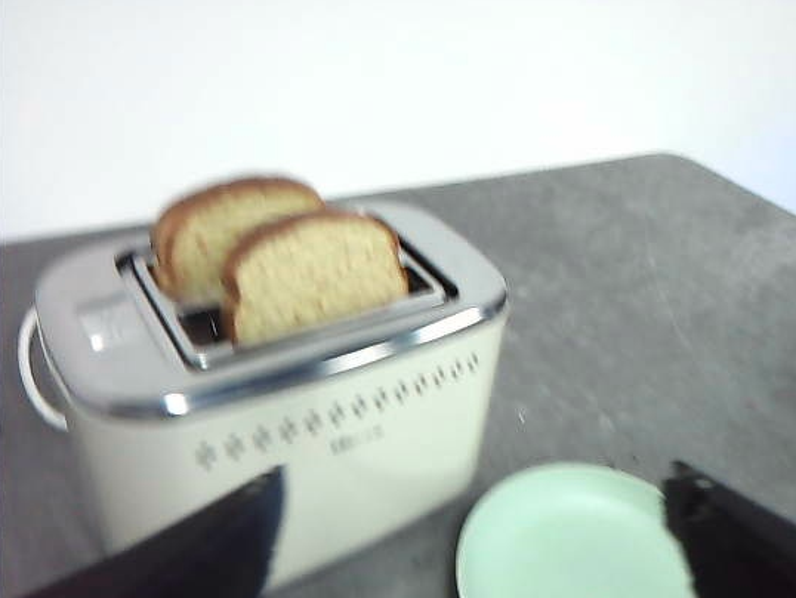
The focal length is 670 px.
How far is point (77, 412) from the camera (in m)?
0.303
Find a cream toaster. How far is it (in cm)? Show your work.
Pixel: (367, 404)
Endpoints: (70, 430), (494, 369)
Apparent size = sqrt((494 - 70)^2 + (430 - 369)^2) = 428 px
Actual size ≈ 22.9 cm
Depth = focal length * actual size / apparent size = 670 * 22.9 / 428 = 35.8 cm
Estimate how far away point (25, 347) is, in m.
0.555
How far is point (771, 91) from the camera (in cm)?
128.0
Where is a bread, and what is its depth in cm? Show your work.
Pixel: (311, 268)
Endpoints: (225, 295), (396, 242)
Apparent size = sqrt((396 - 225)^2 + (295 - 242)^2) = 179 px
Actual size ≈ 9.5 cm
Depth = focal length * actual size / apparent size = 670 * 9.5 / 179 = 35.6 cm
